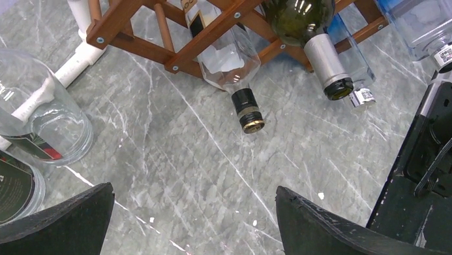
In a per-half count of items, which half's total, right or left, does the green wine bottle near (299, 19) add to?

right

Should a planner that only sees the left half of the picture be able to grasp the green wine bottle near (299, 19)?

no

